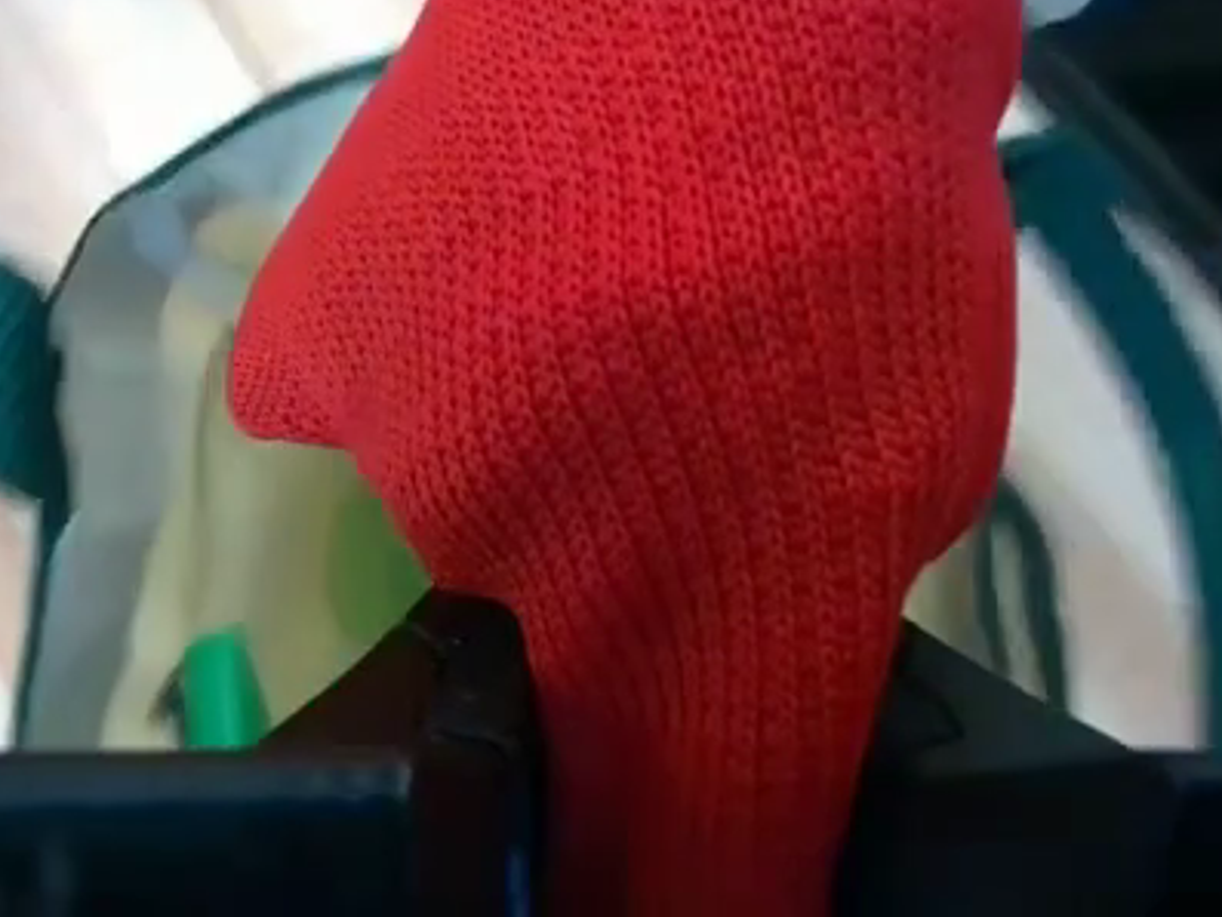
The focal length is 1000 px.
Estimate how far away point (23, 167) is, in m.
0.307
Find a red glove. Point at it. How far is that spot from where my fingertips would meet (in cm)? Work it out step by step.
Where the fingertips would meet: pixel (631, 546), depth ≈ 11.0 cm
Red glove: pixel (654, 272), depth ≈ 7.2 cm
Ahead = object depth − fingertip depth = 7.2 − 11.0 = -3.8 cm
Right of the fingertips ≈ -0.2 cm
Down from the fingertips ≈ -2.6 cm
Total distance = √(ahead² + right² + down²) = √((-3.8)² + (-0.2)² + (-2.6)²) = 4.6 cm
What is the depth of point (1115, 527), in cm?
25.8
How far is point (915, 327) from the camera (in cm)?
7.0
